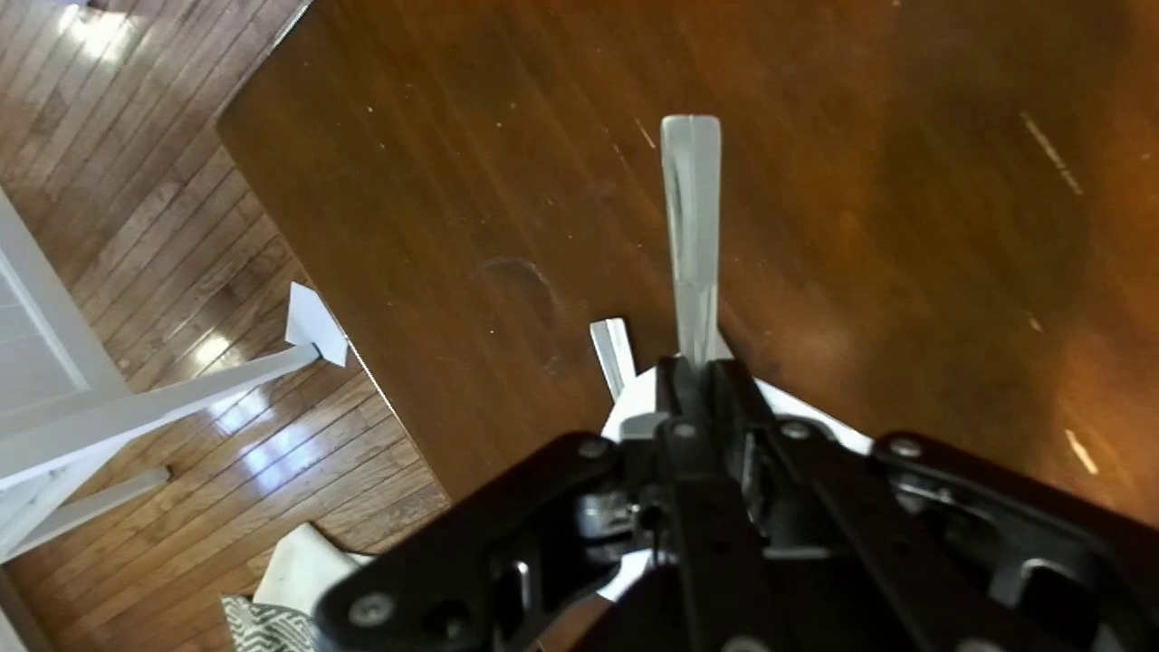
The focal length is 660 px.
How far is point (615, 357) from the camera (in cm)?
33.8
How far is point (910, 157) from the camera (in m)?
0.27
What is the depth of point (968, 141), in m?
0.26
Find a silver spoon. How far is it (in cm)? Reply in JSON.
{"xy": [694, 208], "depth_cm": 15.9}
